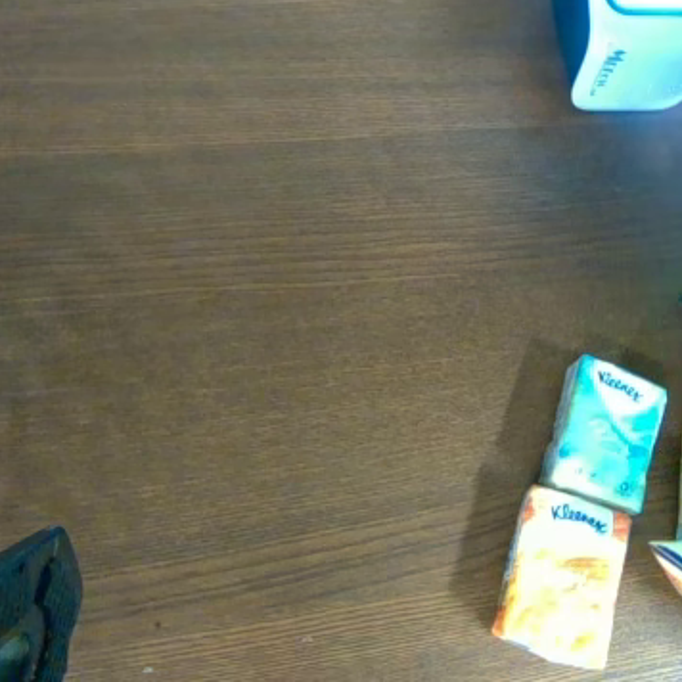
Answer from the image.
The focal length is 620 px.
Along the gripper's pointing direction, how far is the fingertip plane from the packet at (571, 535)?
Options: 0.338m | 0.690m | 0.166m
0.166m

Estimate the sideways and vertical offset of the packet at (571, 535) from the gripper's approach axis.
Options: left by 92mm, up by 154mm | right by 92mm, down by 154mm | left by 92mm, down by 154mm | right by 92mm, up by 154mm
right by 92mm, down by 154mm

